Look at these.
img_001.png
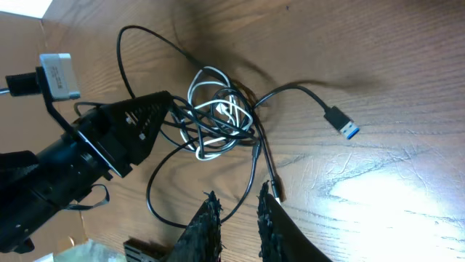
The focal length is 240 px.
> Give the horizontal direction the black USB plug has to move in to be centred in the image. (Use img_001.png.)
left
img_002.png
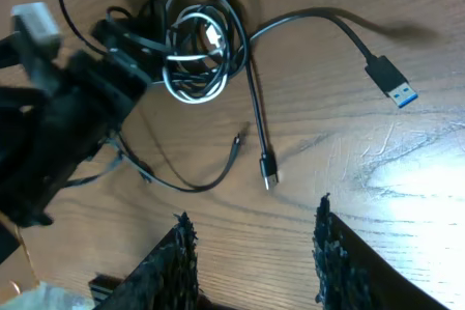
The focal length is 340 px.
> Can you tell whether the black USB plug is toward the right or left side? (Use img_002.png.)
right
